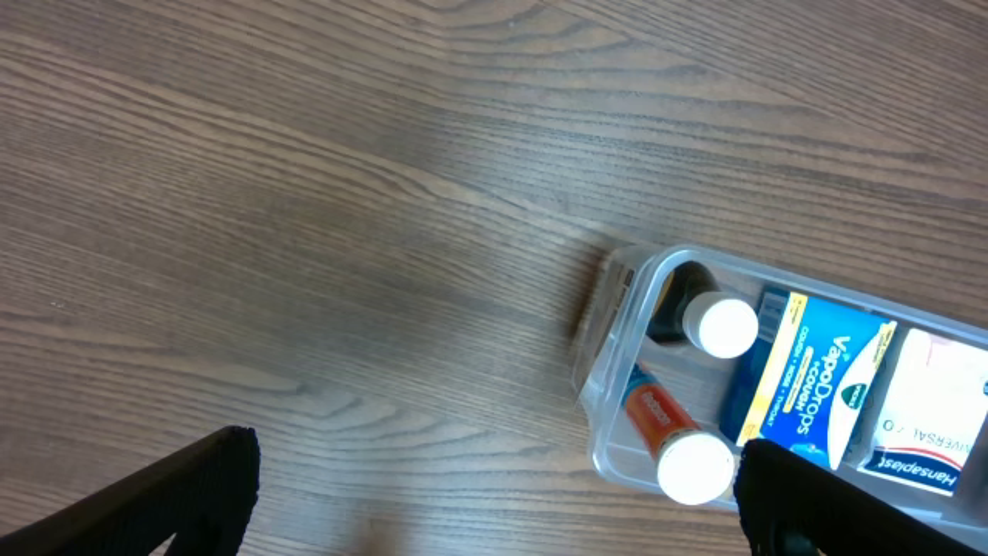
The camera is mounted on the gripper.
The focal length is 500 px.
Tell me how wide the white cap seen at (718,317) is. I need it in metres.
about 0.035 metres
